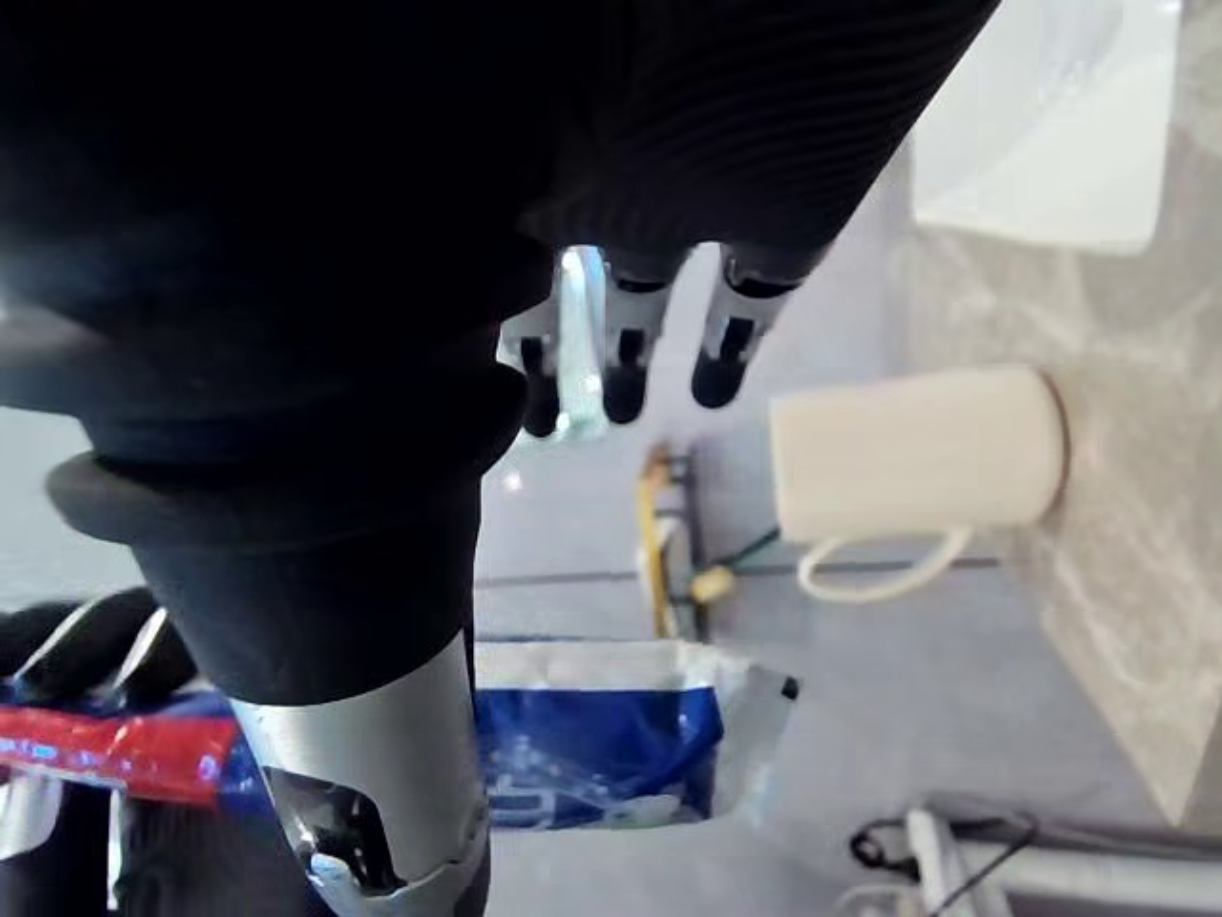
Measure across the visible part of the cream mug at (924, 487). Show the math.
Physical size ≈ 10.7 cm
Endpoints: (909, 377), (937, 574)
Apparent size = √((937 - 909)² + (574 - 377)²) = 199 px
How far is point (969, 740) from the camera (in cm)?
78.5
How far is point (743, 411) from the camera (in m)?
0.662
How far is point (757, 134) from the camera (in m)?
0.066
